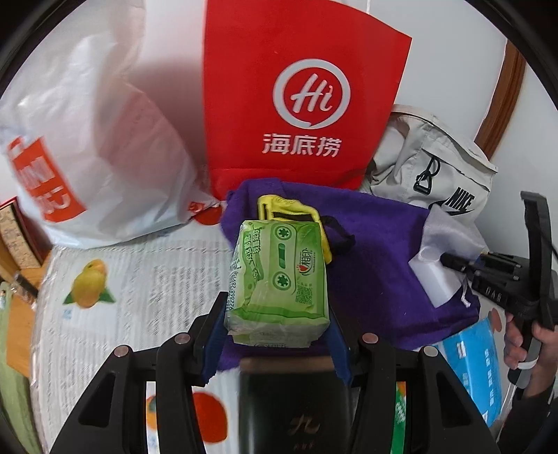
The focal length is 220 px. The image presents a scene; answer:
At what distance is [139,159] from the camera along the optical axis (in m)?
0.154

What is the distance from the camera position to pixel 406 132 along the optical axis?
0.244 m

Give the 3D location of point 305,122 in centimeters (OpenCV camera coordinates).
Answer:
(3.3, -13.5, 21.2)

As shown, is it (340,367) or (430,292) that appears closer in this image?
(340,367)

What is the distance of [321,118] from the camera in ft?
0.690

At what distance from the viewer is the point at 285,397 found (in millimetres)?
109

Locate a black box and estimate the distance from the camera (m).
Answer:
[296,412], 0.104 m

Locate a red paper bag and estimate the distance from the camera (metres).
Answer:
(303, 105), 0.194 metres

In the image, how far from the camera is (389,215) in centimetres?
29.8

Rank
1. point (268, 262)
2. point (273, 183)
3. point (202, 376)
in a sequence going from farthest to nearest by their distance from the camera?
point (273, 183) > point (268, 262) > point (202, 376)

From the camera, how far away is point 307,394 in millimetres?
112

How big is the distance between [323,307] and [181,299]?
159 millimetres

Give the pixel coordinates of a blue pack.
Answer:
(474, 363)

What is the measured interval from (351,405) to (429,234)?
0.217 metres

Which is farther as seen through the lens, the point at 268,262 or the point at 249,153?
the point at 249,153

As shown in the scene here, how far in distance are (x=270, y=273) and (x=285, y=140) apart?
18.3 cm

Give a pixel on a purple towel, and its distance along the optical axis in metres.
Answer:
(377, 265), 0.251 metres

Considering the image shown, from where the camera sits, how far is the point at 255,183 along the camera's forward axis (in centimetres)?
26.2

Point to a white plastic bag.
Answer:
(98,157)

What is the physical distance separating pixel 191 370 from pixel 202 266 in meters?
0.172

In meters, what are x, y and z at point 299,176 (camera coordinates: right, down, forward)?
(0.032, -0.088, 0.276)

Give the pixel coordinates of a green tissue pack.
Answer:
(279, 272)

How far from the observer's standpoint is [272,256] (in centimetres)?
11.3
